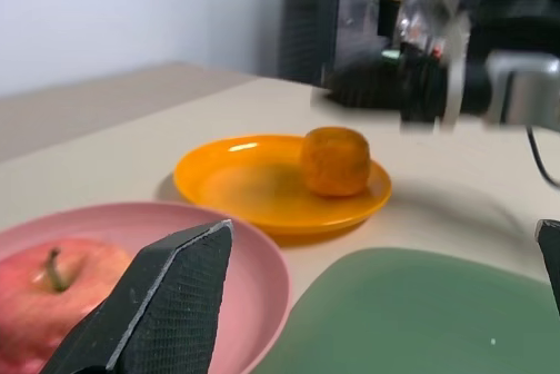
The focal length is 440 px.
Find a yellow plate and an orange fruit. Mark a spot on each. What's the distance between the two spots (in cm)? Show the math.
Yellow plate: pixel (243, 188), depth ≈ 41.0 cm
Orange fruit: pixel (336, 161), depth ≈ 38.2 cm
Offset in the image plane ≈ 8.9 cm
Depth offset = 41.0 - 38.2 = 2.8 cm
Distance = √(offset in the image plane² + depth offset²) = √(8.9² + 2.8²) = 9.3 cm
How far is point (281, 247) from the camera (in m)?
0.336
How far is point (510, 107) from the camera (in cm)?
34.8
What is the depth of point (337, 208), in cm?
39.0
